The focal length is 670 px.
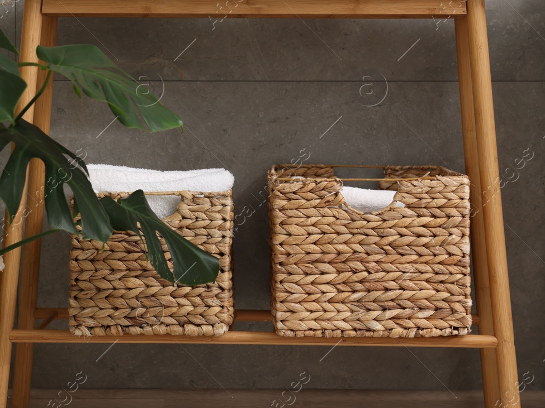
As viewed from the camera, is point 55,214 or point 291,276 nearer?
point 55,214

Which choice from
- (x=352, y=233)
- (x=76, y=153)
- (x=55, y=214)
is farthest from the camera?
(x=76, y=153)

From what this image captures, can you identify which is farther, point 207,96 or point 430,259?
point 207,96

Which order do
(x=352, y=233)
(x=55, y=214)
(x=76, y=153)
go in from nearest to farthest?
(x=55, y=214) < (x=352, y=233) < (x=76, y=153)

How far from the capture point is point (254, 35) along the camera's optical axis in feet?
4.67

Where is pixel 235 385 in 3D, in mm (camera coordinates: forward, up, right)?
(1461, -396, -82)

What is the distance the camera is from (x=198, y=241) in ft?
3.77

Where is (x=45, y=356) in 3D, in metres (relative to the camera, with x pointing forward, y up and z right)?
(1.45, -0.33, -0.49)

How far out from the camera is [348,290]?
1.16 metres

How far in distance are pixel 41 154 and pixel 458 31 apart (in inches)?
32.6

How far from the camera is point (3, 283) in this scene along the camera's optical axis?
3.84 ft

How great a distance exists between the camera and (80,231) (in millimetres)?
1087

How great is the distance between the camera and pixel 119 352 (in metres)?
1.45

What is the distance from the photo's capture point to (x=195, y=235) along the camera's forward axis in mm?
1147

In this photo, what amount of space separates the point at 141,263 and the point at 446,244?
53 cm

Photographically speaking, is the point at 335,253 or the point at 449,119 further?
the point at 449,119

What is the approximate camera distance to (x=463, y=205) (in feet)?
3.79

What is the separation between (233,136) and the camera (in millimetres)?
1431

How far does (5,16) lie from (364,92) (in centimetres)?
77

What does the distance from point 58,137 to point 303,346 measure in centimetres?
69

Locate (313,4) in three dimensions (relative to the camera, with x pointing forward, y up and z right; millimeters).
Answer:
(1174, 350, 71)

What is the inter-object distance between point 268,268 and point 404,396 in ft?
1.33

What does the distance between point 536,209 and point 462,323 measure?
1.38 ft
